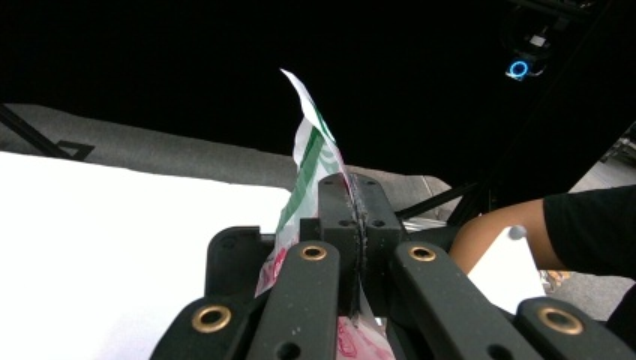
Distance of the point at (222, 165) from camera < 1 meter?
no
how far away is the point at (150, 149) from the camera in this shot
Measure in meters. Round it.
around 1.43 meters
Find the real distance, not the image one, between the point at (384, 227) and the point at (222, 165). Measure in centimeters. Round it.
around 145 centimeters
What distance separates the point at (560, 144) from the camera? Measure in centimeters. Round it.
around 115 centimeters
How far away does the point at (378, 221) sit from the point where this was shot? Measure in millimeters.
around 86 millimeters
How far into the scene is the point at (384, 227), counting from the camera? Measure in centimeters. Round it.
around 8 centimeters
